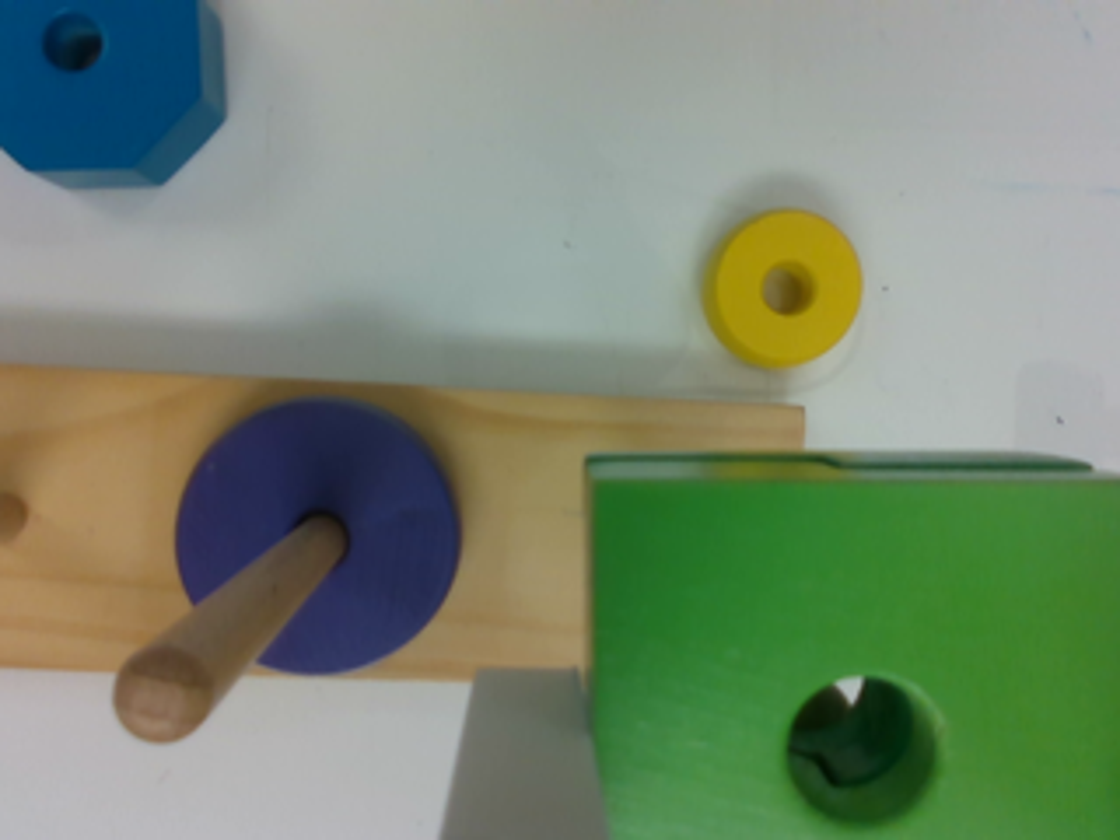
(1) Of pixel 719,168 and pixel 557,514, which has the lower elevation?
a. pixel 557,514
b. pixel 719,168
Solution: b
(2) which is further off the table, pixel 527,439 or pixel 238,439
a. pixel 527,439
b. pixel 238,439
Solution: b
